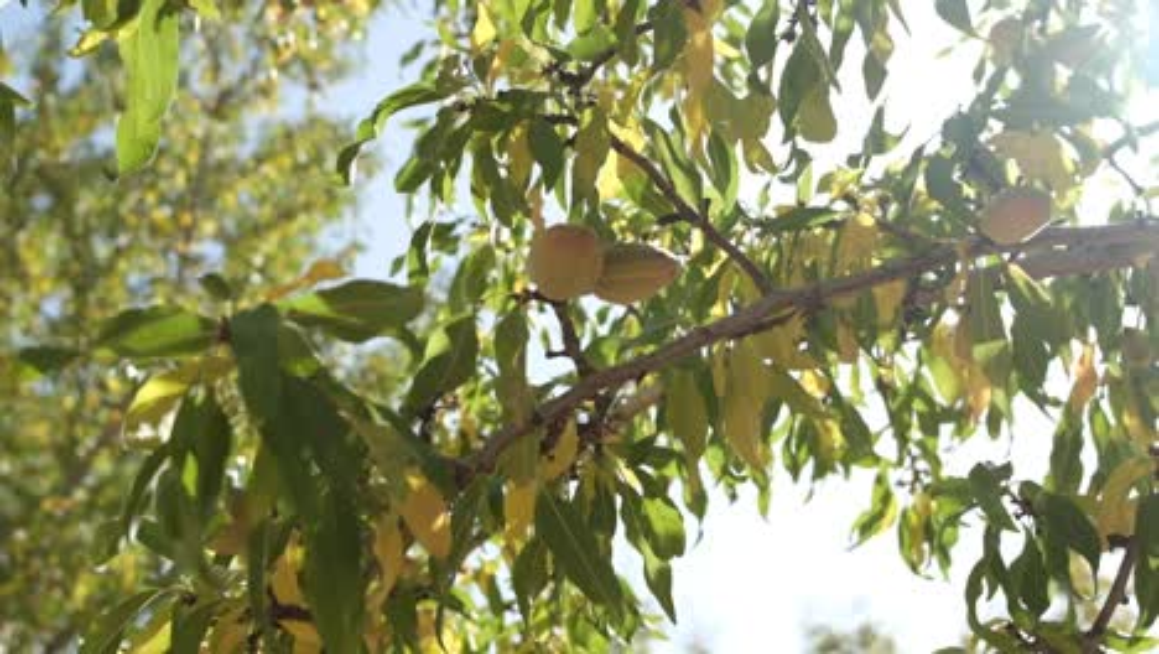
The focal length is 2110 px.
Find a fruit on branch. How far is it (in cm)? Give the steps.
Position in the image: (635, 273)
Endpoints: (595, 288), (677, 261)
Size in pixels = √((677 − 595)² + (288 − 261)²) = 86 px
True size ≈ 3.9 cm
Distance = focal length × true size / size in pixels = 2110 × 3.9 / 86 = 95.7 cm
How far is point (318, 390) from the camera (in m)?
0.72
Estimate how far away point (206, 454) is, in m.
0.73
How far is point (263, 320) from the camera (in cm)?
68.8
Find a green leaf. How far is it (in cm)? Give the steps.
Position in the image: (355, 308)
Endpoints: (283, 310), (422, 305)
Size in pixels = √((422 − 283)² + (310 − 305)²) = 139 px
True size ≈ 4.8 cm
Distance = focal length × true size / size in pixels = 2110 × 4.8 / 139 = 72.9 cm
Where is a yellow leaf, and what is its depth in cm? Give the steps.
Position in the image: (427, 514)
Endpoints: (412, 469), (442, 556)
Size in pixels = √((442 − 412)² + (556 − 469)²) = 92 px
True size ≈ 3.5 cm
Distance = focal length × true size / size in pixels = 2110 × 3.5 / 92 = 80.3 cm
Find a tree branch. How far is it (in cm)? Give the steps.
Position in the image: (692, 214)
Endpoints: (612, 135), (771, 291)
Size in pixels = √((771 − 612)² + (291 − 135)²) = 223 px
True size ≈ 10.4 cm
Distance = focal length × true size / size in pixels = 2110 × 10.4 / 223 = 98.4 cm
